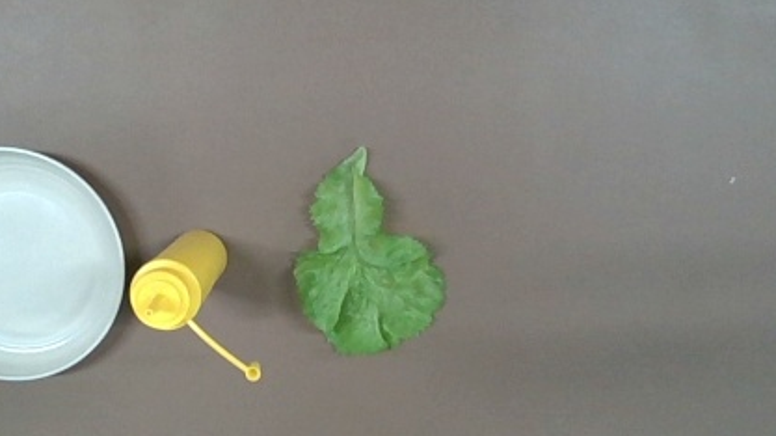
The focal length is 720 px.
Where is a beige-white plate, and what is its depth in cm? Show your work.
Pixel: (8, 263)
Endpoints: (8, 148), (8, 381)
Span in pixels = 381 − 148 = 233 px
Real span ≈ 19.9 cm
Distance from the camera = focal length × real span ÷ span in pixels = 720 × 19.9 ÷ 233 = 61.5 cm
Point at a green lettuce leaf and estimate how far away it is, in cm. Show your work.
Pixel: (367, 274)
Endpoints: (312, 196), (404, 341)
Span in pixels = √((404 − 312)² + (341 − 196)²) = 172 px
Real span ≈ 14.2 cm
Distance from the camera = focal length × real span ÷ span in pixels = 720 × 14.2 ÷ 172 = 59.4 cm
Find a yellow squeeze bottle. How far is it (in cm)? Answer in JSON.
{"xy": [175, 282], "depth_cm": 46.1}
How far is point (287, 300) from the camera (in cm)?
61.7
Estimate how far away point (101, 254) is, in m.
0.61
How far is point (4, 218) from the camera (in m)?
0.61
